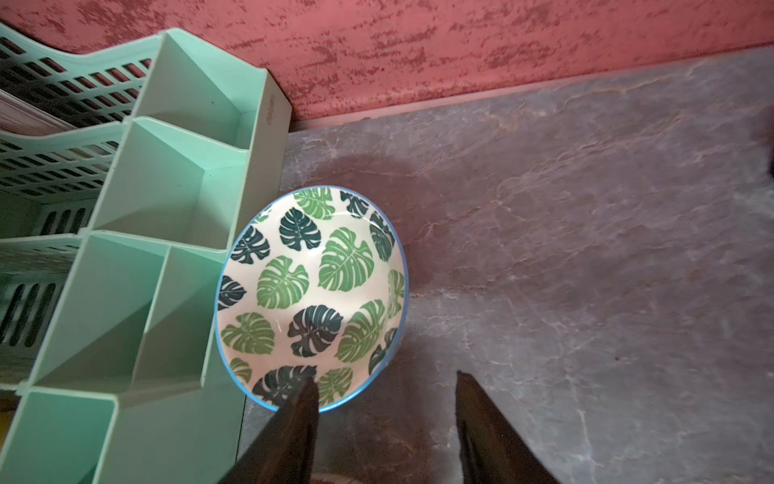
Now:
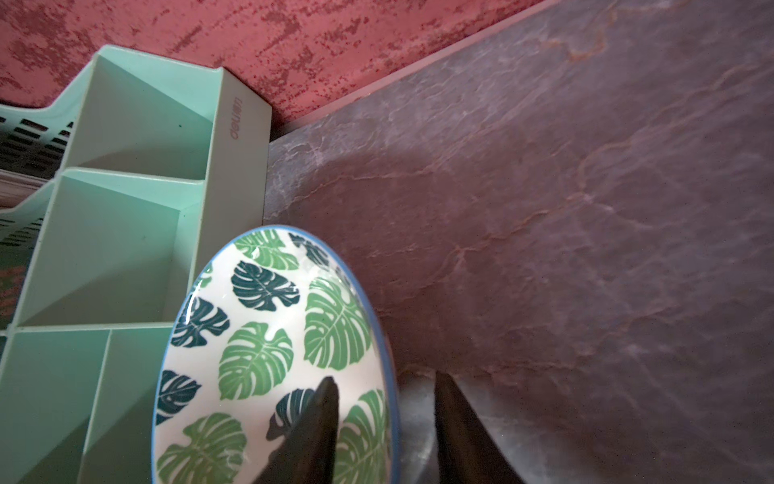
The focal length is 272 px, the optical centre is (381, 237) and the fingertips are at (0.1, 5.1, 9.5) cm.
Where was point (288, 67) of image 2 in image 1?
[316, 82]
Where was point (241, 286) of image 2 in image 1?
[285, 227]
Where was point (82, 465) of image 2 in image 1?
[146, 337]
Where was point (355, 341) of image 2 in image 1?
[360, 273]
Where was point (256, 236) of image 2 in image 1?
[312, 191]
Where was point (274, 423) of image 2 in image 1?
[292, 327]
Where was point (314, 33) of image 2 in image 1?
[344, 67]
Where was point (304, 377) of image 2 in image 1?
[317, 297]
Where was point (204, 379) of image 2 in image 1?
[248, 288]
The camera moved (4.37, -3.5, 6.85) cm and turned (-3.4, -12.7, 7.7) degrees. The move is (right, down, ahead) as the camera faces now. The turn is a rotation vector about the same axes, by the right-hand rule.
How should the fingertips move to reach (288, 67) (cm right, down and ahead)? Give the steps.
Same point in image 1: (316, 82)
Lens distortion: small
With the camera's turn undone = (316, 82) rotated by (3.4, 12.7, -7.7) degrees = (355, 72)
Disparity in x = 355 - 288 = 67 px
Pixels from centre = 355 - 381 = -26 px
Depth = (focal length * move right - pixels from centre * move ahead) / disparity = (272 * 4.37 - (-26) * 6.85) / 67 = (1188.64 - (-178.1)) / 67 = 1366.74 / 67 = 20.4 cm
Right of the camera: about -7.0 cm
Down from the camera: about -11.9 cm
From the fingertips = (right, down, depth) - fingertips = (-7.0, -11.9, 20.4) - (0.1, 5.1, 9.5) = (-7.1, -17.0, 10.9) cm
Between the fingers? no
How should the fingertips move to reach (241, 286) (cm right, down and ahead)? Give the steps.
Same point in image 1: (285, 227)
Lens distortion: small
With the camera's turn undone = (285, 227) rotated by (3.4, 12.7, -7.7) degrees = (347, 220)
Disparity in x = 347 - 241 = 106 px
Pixels from centre = 347 - 381 = -34 px
Depth = (focal length * move right - pixels from centre * move ahead) / disparity = (272 * 4.37 - (-34) * 6.85) / 106 = (1188.64 - (-232.9)) / 106 = 1421.54 / 106 = 13.4 cm
Right of the camera = (x - centre x) * depth / focal length = (241 - 381) * 13.4 / 272 = -6.9 cm
Down from the camera = (y - centre y) * depth / focal length = (286 - 237) * 13.4 / 272 = 2.4 cm
From the fingertips = (right, down, depth) - fingertips = (-6.9, 2.4, 13.4) - (0.1, 5.1, 9.5) = (-7.0, -2.7, 3.9) cm
Between the fingers? no
